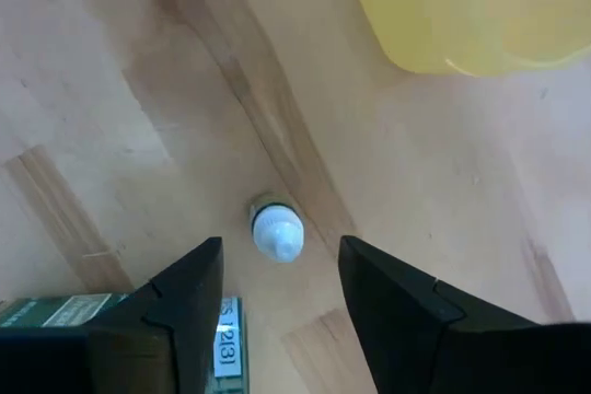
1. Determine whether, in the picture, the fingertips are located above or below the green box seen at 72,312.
above
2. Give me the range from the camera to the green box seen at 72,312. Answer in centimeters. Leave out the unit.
13.8
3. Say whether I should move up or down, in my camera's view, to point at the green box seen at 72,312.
down
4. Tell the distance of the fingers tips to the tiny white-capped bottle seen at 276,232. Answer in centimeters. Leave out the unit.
0.9
